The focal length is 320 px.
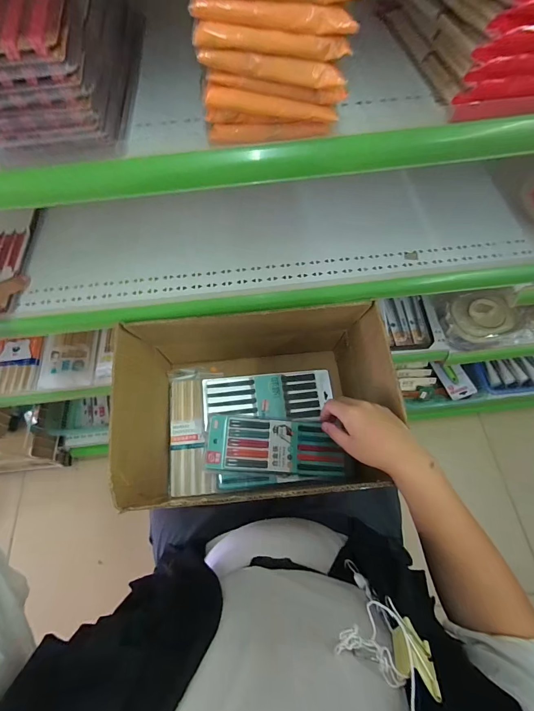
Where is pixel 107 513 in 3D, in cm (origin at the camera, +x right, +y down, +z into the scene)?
(-63.2, 62.5, 128.0)

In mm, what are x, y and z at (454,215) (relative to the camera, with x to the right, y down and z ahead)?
(347, -259, 597)

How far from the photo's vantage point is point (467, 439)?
1.444m

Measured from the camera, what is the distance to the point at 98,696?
0.708ft

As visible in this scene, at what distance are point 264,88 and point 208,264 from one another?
1.074 feet

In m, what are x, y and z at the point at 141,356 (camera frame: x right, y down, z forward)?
(-0.232, 0.001, 0.595)

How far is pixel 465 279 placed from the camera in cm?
53.5

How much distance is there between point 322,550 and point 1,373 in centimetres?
90.3

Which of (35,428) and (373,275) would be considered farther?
(35,428)

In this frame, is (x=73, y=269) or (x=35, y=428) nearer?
(x=73, y=269)

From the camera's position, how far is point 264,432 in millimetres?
677

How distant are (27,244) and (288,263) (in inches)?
18.98

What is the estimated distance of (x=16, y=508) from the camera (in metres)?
1.378

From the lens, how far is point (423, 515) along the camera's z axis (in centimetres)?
40.7

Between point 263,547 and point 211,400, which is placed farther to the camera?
point 211,400

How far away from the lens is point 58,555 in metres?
1.270

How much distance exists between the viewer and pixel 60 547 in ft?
4.181

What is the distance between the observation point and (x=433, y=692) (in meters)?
0.233

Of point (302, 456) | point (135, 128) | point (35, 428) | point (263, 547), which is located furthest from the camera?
point (35, 428)

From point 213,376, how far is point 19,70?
583 millimetres

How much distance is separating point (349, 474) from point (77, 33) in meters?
0.733

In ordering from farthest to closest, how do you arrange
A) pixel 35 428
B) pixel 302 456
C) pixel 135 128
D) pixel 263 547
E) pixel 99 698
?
1. pixel 35 428
2. pixel 302 456
3. pixel 263 547
4. pixel 135 128
5. pixel 99 698

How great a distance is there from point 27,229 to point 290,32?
59.8 cm
